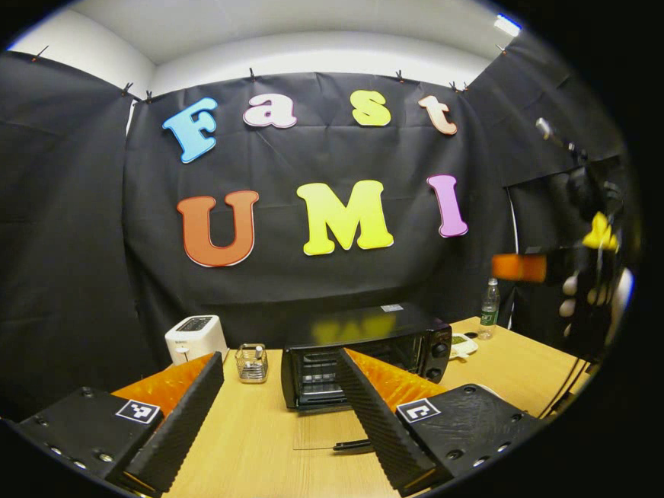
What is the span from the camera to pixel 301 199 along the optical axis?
2.647ft

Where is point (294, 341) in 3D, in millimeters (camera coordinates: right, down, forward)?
(-61, 186, 399)

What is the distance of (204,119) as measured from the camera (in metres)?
0.761

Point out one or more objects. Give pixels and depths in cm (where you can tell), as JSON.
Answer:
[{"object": "black electric oven", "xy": [366, 349]}, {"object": "water bottle", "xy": [490, 308]}, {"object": "small wire basket", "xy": [251, 362]}, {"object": "white toaster", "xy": [193, 337], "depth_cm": 46.8}]

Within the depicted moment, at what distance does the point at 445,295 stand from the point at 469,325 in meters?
0.199

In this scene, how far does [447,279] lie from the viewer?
0.889 m

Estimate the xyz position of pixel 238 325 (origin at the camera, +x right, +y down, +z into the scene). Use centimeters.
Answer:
(-31.2, 30.4, 75.6)

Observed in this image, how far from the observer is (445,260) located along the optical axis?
89.1cm

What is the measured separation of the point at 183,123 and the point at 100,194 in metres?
0.476

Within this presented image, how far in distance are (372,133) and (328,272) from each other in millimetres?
636

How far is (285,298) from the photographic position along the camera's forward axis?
78.2 centimetres

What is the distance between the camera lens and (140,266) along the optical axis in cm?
69.5

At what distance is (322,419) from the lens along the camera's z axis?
0.361 m

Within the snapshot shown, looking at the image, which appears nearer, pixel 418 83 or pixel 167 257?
pixel 167 257

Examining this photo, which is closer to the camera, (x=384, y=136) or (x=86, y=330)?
(x=86, y=330)

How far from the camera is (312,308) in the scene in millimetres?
796

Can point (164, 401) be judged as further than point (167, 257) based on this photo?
No

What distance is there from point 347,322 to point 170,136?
3.317 ft
